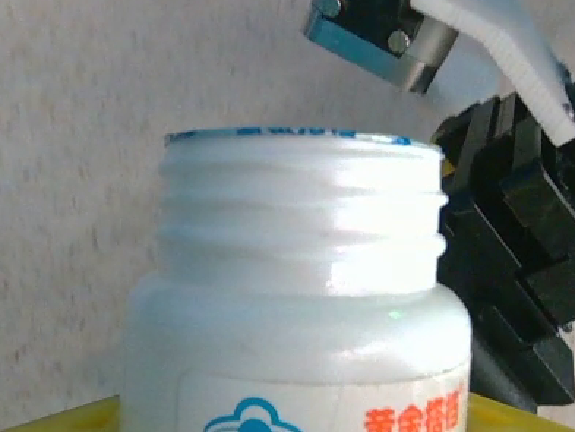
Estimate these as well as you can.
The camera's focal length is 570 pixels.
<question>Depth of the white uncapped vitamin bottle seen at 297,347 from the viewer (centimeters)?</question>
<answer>Its depth is about 5.5 centimeters.</answer>
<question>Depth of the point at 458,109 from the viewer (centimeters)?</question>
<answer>Its depth is about 35.6 centimeters.</answer>
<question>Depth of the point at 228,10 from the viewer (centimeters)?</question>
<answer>Its depth is about 36.8 centimeters.</answer>
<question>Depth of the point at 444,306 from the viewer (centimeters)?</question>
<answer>Its depth is about 6.5 centimeters.</answer>
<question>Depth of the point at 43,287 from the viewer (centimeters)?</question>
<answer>Its depth is about 27.4 centimeters.</answer>
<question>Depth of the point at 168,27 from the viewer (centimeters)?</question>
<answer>Its depth is about 35.7 centimeters.</answer>
